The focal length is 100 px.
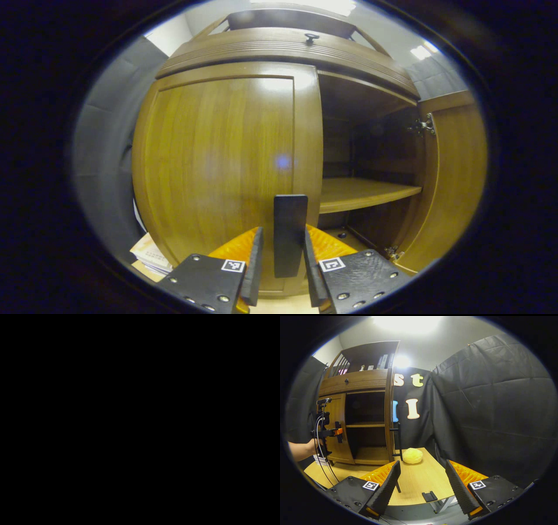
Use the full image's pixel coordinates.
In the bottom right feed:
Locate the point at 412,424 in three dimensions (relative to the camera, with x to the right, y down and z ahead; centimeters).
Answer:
(-8.5, 6.3, 132.8)

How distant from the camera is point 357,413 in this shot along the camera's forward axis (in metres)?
0.701

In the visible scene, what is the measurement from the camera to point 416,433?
134.0 centimetres

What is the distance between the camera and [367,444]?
2.600 feet

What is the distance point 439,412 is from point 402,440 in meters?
0.683

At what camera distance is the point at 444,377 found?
1022mm

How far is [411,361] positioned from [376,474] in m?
1.820

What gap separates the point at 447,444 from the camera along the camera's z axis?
39.16 inches

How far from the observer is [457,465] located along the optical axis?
0.111 m

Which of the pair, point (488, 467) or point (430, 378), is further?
point (430, 378)

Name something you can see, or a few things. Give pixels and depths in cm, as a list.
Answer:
- bench [419,481]: 46.6 cm
- cabinet [358,383]: 42.5 cm

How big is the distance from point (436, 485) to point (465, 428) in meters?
0.548

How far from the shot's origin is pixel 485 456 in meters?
0.500

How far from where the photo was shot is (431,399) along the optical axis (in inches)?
52.38

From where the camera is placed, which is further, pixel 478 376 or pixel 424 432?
pixel 424 432

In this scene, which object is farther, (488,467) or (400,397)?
(400,397)

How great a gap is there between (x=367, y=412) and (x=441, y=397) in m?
0.857

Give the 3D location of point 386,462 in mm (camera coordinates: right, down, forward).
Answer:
(-221, 313, 541)
